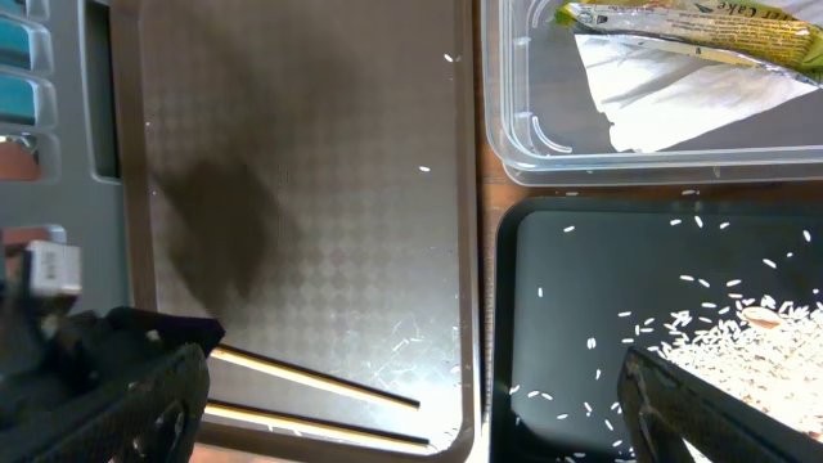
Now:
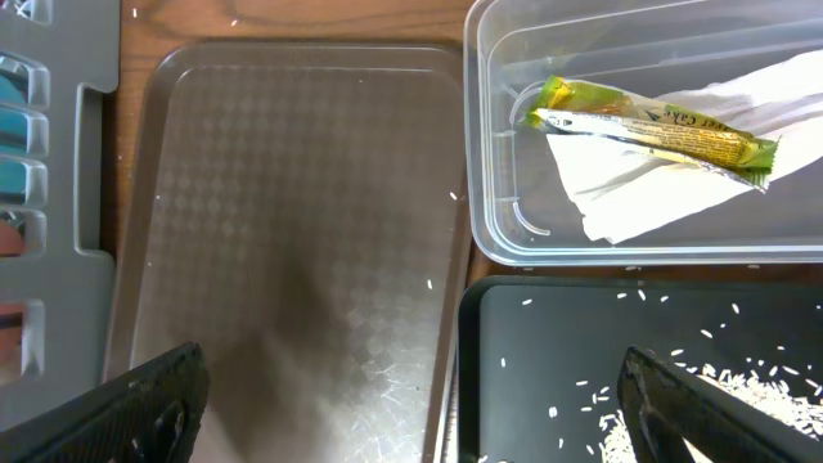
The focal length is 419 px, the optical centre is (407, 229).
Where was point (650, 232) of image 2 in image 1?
[687, 144]
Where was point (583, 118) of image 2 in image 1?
[620, 13]
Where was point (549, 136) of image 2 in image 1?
[579, 38]
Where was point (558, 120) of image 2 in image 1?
[592, 16]
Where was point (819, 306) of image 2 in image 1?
out of view
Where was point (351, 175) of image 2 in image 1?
[360, 89]
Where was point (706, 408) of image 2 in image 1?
on the gripper
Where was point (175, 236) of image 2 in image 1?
[177, 159]
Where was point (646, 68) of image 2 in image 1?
out of view
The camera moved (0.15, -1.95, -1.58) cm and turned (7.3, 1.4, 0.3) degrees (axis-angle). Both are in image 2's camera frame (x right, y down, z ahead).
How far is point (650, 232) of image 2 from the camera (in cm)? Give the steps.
In image 1: (687, 144)
Lens distortion: small
Without the rotation = (687, 144) rotated by (-7.3, -1.4, -0.3) degrees = (667, 198)
Parallax in y = 198 - 232 = -34 px
Pixels from centre = 198 - 229 = -31 px
Depth = (focal length × move down - pixels from centre × move ahead) / parallax = (419 × (-1.95) - (-31) × (-1.58)) / (-34) = (-817.05 - 48.98) / (-34) = -866.03 / (-34) = 25.5 cm
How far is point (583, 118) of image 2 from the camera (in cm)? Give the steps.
In image 1: (620, 13)
Lens distortion: small
Without the rotation = (620, 13) rotated by (-7.3, -1.4, -0.3) degrees = (595, 78)
Parallax in y = 78 - 118 = -40 px
Pixels from centre = 78 - 229 = -151 px
Depth = (focal length × move down - pixels from centre × move ahead) / parallax = (419 × (-1.95) - (-151) × (-1.58)) / (-40) = (-817.05 - 238.58) / (-40) = -1055.63 / (-40) = 26.4 cm
